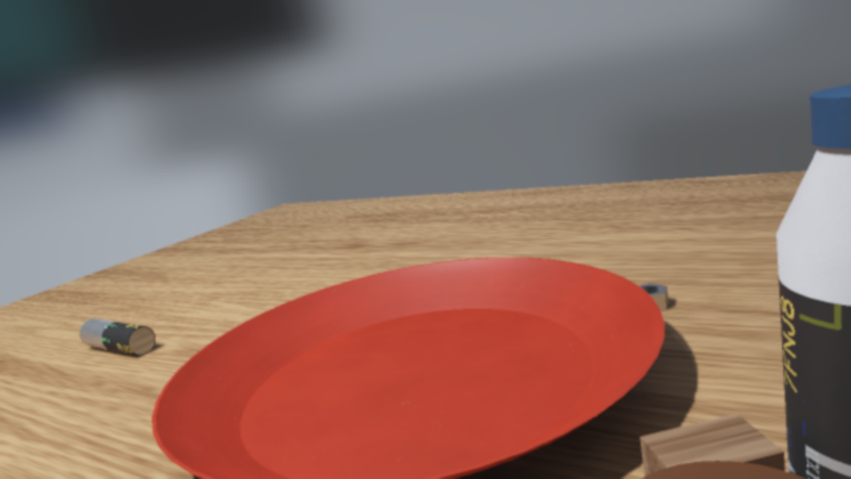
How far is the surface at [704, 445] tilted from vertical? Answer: Approx. 90 deg
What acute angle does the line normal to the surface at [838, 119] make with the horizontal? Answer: Approx. 0 deg
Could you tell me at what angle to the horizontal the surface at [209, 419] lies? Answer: Approx. 32 deg
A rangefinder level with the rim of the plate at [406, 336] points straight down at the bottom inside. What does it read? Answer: Approx. 2.3 cm
